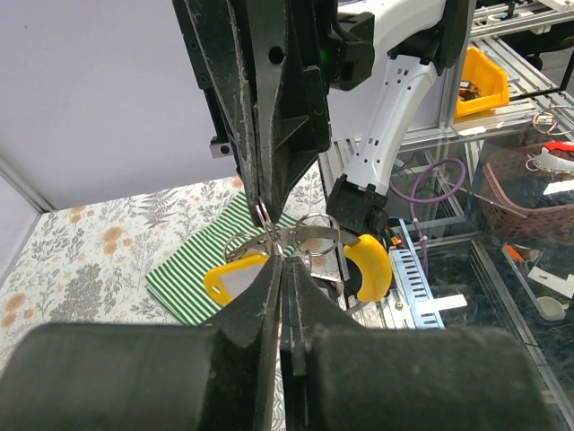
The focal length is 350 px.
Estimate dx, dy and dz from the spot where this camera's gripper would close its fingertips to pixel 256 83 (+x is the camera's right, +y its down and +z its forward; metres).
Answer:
(-0.011, -0.083, 0.015)

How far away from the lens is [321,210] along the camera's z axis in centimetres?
70.7

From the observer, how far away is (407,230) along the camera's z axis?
2.091ft

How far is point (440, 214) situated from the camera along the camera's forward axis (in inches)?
25.45

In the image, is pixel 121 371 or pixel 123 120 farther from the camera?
pixel 123 120

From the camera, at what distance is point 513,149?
0.722m

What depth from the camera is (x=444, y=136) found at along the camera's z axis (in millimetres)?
790

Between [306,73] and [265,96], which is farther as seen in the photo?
[306,73]

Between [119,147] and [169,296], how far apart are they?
0.407m

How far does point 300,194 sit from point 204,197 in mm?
224

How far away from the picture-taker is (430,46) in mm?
462

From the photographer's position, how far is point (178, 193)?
826mm

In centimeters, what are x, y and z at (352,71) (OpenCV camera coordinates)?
(5.5, -13.0, 30.4)

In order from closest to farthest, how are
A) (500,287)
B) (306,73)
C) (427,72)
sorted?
1. (306,73)
2. (427,72)
3. (500,287)

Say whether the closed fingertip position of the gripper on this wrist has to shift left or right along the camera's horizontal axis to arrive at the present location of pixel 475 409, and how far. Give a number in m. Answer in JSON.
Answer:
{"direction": "right", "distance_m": 0.020}

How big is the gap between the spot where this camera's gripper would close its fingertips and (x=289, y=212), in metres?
0.575

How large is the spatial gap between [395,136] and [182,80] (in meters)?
0.458

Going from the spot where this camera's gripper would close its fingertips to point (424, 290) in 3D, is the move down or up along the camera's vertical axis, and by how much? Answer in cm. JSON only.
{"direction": "down", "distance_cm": 9.3}

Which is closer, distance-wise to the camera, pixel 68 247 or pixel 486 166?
pixel 486 166

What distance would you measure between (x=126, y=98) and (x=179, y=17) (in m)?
0.633

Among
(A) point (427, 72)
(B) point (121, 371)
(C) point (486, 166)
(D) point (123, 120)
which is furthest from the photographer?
(D) point (123, 120)

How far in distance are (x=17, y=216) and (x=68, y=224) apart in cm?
13.4

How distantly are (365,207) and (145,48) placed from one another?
0.517m

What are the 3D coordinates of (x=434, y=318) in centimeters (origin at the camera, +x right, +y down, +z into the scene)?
(21.7, 14.7, 51.9)

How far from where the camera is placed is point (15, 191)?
84.8cm

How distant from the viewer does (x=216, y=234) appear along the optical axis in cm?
69.8

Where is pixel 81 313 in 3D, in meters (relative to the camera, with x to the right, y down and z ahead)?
(-0.388, 0.174, 0.644)
